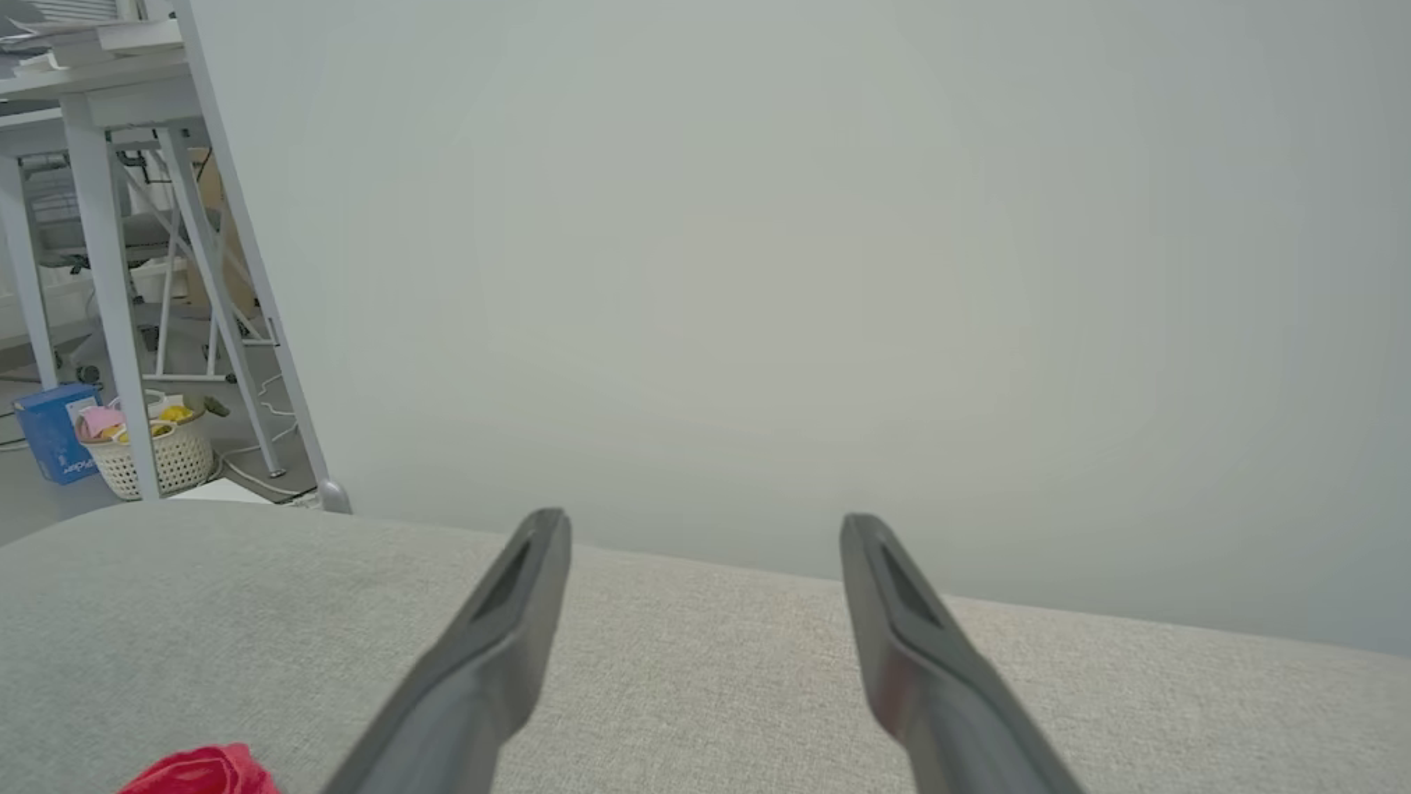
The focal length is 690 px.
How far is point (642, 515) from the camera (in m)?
0.720
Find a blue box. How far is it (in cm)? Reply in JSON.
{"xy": [48, 412], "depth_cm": 157.3}
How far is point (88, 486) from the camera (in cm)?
160.4
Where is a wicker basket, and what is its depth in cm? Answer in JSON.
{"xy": [184, 447], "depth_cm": 145.9}
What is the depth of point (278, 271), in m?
0.779
